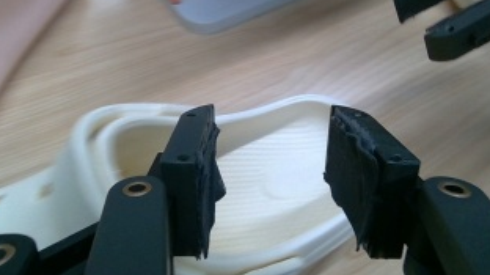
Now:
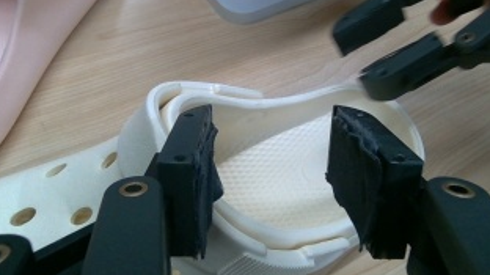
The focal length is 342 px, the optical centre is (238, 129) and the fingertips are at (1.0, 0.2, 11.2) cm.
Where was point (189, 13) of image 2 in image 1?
[151, 25]
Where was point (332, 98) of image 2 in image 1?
[294, 108]
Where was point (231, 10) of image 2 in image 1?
[193, 21]
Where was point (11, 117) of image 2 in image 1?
out of view
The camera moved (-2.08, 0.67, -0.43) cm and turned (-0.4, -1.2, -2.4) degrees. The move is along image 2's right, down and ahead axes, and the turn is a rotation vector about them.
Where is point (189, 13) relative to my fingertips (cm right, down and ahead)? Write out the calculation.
Match in image 1: (151, 25)
Lens distortion: small
With the camera's turn undone = (151, 25) rotated by (0.4, 1.2, 2.4) degrees = (163, 20)
Disparity in x = 163 - 189 = -26 px
Pixels from centre = 163 - 238 = -75 px
Depth = (focal length * move right - pixels from centre * move ahead) / disparity = (342 * (-2.08) - (-75) * (-0.43)) / (-26) = (-711.36 - 32.25) / (-26) = -743.61 / (-26) = 28.6 cm
Right of the camera = (x - centre x) * depth / focal length = (189 - 238) * 28.6 / 342 = -4.1 cm
Down from the camera = (y - centre y) * depth / focal length = (13 - 129) * 28.6 / 342 = -9.7 cm
Offset = (right, down, depth) - fingertips = (-4.1, -9.7, 28.6) - (1.0, 0.2, 11.2) = (-5.1, -9.9, 17.4) cm
Would the fingertips close on that exact spot? no
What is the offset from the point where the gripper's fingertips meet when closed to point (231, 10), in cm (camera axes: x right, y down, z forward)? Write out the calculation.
Match in image 1: (193, 21)
Lens distortion: small
With the camera's turn undone = (193, 21) rotated by (0.4, 1.2, 2.4) degrees = (205, 17)
Disparity in x = 205 - 231 = -26 px
Pixels from centre = 205 - 238 = -33 px
Depth = (focal length * move right - pixels from centre * move ahead) / disparity = (342 * (-2.08) - (-33) * (-0.43)) / (-26) = (-711.36 - 14.19) / (-26) = -725.55 / (-26) = 27.9 cm
Right of the camera = (x - centre x) * depth / focal length = (231 - 238) * 27.9 / 342 = -0.6 cm
Down from the camera = (y - centre y) * depth / focal length = (10 - 129) * 27.9 / 342 = -9.7 cm
Offset = (right, down, depth) - fingertips = (-0.6, -9.7, 27.9) - (1.0, 0.2, 11.2) = (-1.6, -9.9, 16.7) cm
Would the fingertips close on that exact spot? no
